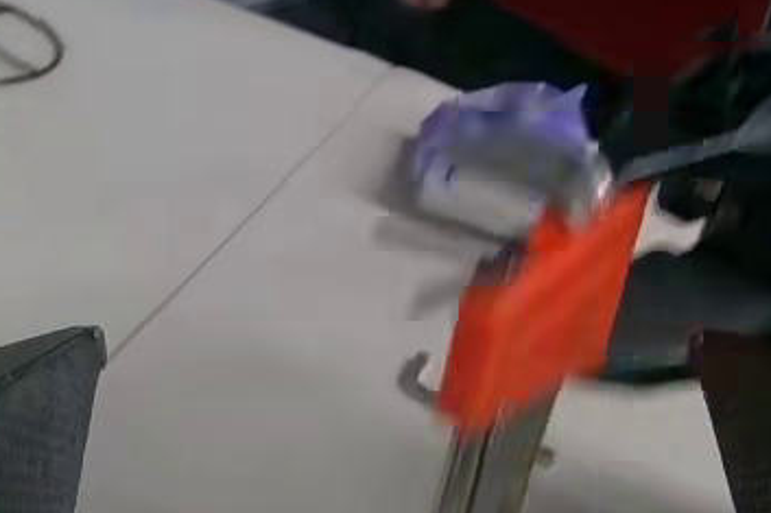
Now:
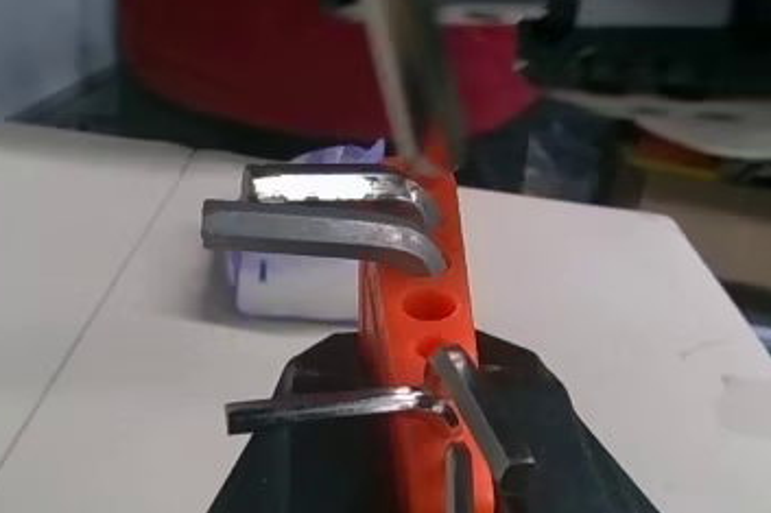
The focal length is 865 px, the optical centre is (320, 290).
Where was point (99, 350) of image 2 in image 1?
[288, 206]
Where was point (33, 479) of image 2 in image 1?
[222, 289]
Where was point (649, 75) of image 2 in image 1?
moved
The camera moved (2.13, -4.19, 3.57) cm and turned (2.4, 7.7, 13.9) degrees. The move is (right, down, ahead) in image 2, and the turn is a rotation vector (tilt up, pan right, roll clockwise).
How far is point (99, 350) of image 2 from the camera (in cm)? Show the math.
In image 1: (288, 206)
Lens distortion: small
Corrected for the turn = (288, 206) rotated by (-2.4, -7.7, -13.9) degrees = (156, 266)
Parallax in y = 266 − 350 = -84 px
Pixels from centre = 266 − 290 = -24 px
Depth = (focal length × move down − pixels from centre × move ahead) ÷ parallax = (865 × (-4.19) − (-24) × 3.57) ÷ (-84) = (-3624.35 − (-85.68)) ÷ (-84) = -3538.67 ÷ (-84) = 42.1 cm
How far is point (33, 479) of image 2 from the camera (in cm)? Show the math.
In image 1: (222, 289)
Lens distortion: small
Corrected for the turn = (222, 289) rotated by (-2.4, -7.7, -13.9) degrees = (110, 364)
Parallax in y = 364 − 479 = -115 px
Pixels from centre = 364 − 290 = 74 px
Depth = (focal length × move down − pixels from centre × move ahead) ÷ parallax = (865 × (-4.19) − 74 × 3.57) ÷ (-115) = (-3624.35 − 264.18) ÷ (-115) = -3888.53 ÷ (-115) = 33.8 cm
